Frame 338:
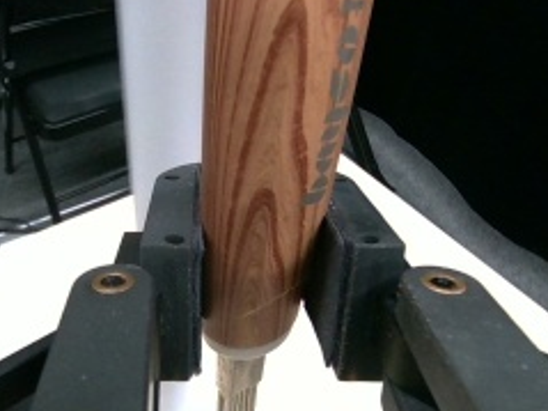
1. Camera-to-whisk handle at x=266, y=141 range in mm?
76
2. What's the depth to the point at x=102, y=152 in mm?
1546
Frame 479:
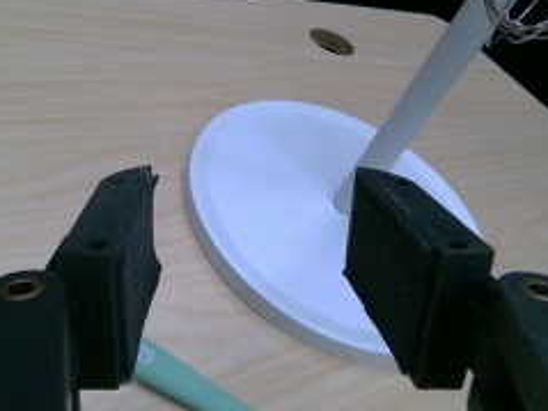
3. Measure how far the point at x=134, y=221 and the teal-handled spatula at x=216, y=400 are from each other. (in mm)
149
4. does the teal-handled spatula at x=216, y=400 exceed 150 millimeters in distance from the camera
yes
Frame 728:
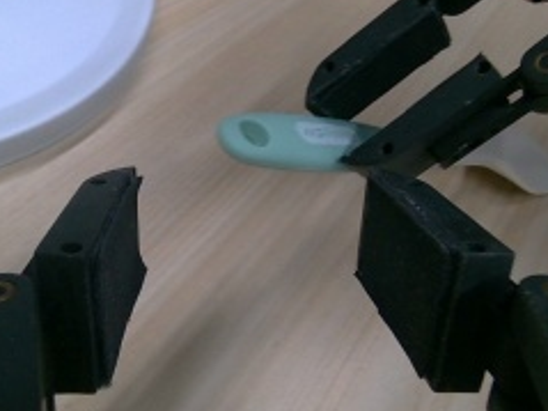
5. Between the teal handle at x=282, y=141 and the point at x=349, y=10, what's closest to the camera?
teal handle at x=282, y=141
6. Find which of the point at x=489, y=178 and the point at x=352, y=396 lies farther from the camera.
point at x=489, y=178
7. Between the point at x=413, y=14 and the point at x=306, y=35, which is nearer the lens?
point at x=413, y=14
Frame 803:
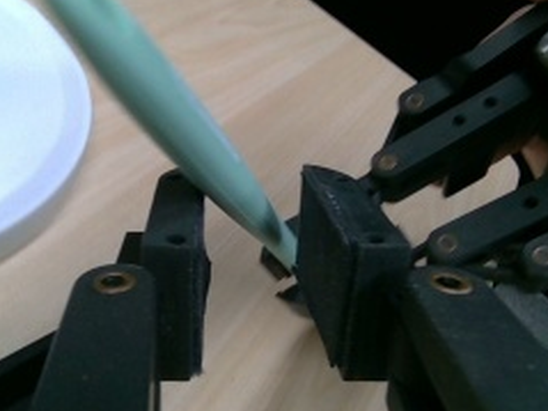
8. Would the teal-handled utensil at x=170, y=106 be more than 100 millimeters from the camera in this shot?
no
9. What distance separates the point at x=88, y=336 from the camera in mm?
61
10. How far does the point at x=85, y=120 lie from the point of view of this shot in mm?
230
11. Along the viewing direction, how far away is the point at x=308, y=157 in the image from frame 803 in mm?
318
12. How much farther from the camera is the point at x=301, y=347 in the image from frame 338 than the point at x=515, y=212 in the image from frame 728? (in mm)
208
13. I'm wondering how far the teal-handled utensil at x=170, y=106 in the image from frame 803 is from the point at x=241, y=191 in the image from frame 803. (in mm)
25
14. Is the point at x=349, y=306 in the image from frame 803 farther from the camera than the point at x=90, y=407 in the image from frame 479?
no
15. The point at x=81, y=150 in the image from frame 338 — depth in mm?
1539
